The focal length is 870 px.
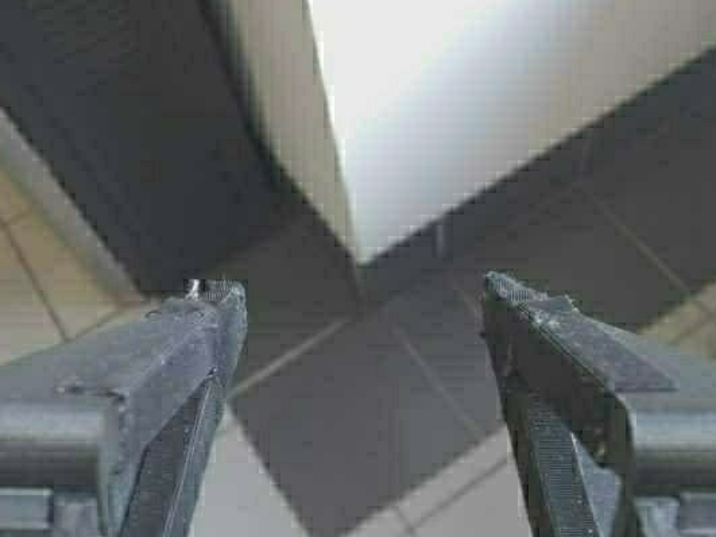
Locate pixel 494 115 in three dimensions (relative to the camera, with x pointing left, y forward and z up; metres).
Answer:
(-0.171, 1.083, 0.193)

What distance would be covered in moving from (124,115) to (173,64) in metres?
0.087

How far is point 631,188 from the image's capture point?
53.62 inches

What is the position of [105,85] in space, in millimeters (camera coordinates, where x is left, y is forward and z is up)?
(288, 1001, 209)

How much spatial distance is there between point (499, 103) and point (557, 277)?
35.3cm

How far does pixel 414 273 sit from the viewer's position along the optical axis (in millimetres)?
1301

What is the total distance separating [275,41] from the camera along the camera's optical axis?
91.3 cm

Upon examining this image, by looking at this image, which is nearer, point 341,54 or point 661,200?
point 341,54

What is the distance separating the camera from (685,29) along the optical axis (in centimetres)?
118.7

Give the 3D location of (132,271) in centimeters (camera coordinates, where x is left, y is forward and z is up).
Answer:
(33.0, 129.5, -0.5)

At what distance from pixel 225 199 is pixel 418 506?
1.693ft

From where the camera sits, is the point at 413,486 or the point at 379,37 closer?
the point at 379,37

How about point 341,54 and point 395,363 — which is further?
point 395,363

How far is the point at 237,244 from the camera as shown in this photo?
138.1 cm

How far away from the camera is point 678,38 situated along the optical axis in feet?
3.935

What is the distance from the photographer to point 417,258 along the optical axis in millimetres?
1265

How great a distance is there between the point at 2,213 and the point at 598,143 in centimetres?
100.6

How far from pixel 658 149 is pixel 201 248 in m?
0.746

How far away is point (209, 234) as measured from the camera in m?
1.323

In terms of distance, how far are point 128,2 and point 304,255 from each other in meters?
0.549

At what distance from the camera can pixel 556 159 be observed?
1.272 metres
